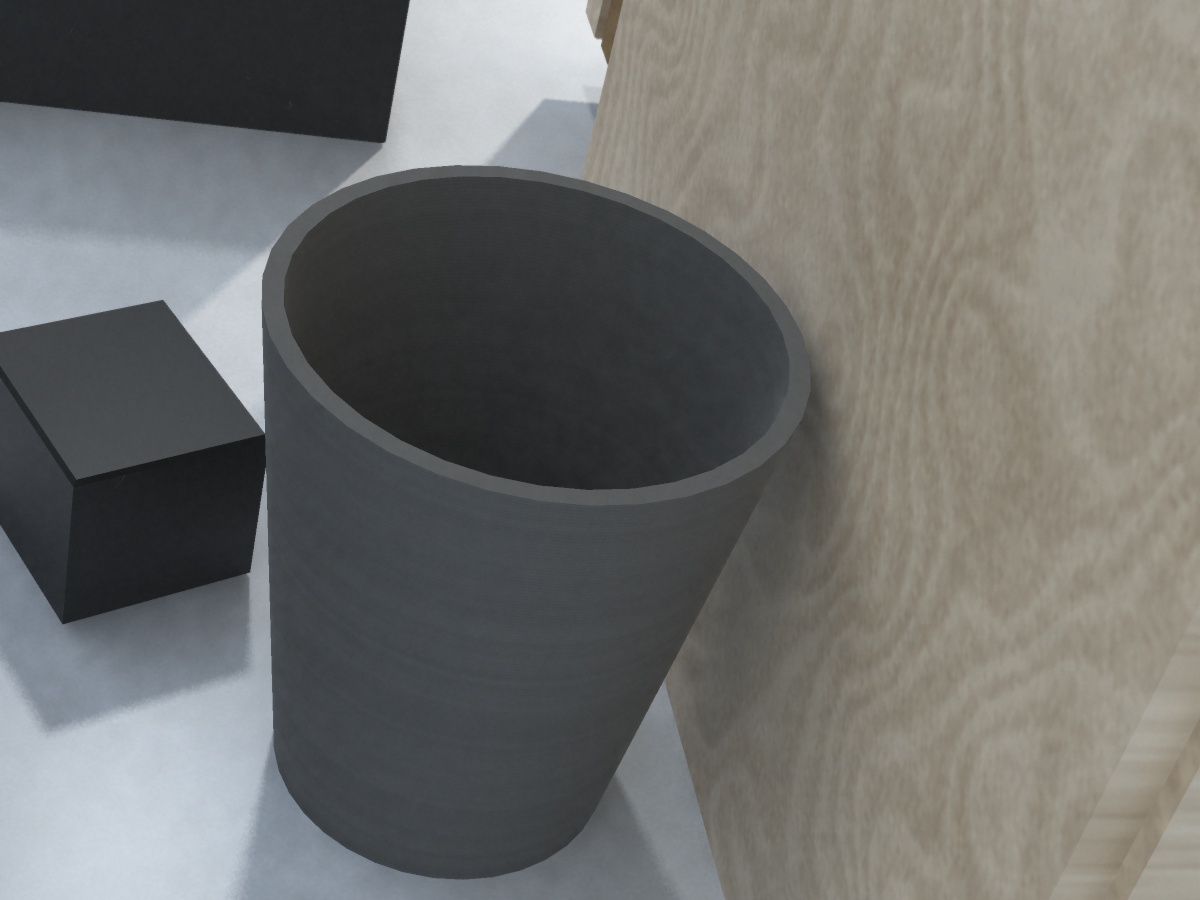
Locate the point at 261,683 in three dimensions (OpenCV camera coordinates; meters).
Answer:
(-0.055, 0.038, 0.369)

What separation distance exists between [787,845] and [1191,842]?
0.314 feet

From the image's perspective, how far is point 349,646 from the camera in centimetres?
31.4

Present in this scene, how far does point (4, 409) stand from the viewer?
36.9 centimetres

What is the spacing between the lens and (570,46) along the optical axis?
0.56m

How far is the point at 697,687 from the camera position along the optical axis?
0.37m

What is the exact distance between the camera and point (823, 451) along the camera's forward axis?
1.053 feet

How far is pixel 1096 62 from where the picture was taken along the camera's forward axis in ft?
0.81

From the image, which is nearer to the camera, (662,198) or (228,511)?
(228,511)

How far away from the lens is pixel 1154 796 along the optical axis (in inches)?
9.47

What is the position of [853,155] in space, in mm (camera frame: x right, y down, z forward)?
(35, -41, 315)

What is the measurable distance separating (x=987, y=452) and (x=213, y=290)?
0.722ft

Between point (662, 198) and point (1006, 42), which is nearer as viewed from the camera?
point (1006, 42)

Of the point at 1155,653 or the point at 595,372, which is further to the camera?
the point at 595,372

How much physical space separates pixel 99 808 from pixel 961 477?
0.15 meters

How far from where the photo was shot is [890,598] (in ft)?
0.97

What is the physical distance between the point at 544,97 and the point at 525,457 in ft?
0.62

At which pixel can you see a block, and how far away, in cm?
(124, 461), 35.7 cm
